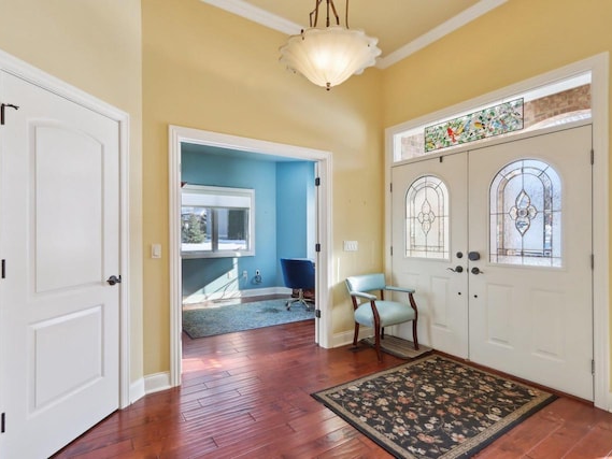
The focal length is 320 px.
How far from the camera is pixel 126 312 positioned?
2.51m

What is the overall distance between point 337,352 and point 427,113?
2.86 m

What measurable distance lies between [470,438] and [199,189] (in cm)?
568

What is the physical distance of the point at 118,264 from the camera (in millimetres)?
2457

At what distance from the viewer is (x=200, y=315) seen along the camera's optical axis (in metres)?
5.28

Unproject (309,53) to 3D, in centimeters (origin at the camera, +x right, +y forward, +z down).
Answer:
(2, 199, -109)

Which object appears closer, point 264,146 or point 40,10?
point 40,10

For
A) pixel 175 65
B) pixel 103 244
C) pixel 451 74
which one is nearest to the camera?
pixel 103 244

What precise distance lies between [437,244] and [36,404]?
139 inches

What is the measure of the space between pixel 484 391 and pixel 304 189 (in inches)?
190

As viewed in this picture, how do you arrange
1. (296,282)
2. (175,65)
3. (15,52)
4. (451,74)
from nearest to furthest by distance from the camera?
(15,52), (175,65), (451,74), (296,282)

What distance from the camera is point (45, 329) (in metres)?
1.94

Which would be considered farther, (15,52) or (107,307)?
(107,307)

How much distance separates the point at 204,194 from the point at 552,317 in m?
5.67

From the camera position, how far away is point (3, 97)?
66.4 inches

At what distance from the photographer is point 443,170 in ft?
11.3

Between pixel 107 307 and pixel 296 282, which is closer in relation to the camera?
pixel 107 307

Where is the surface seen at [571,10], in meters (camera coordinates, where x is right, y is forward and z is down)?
(2.10, 2.55, -1.74)

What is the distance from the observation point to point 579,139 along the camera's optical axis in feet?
8.16

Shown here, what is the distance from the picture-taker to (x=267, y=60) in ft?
10.9

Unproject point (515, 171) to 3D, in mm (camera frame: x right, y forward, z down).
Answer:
(1887, 2900, -523)

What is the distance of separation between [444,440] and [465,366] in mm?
1302

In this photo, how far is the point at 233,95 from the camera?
10.3 feet
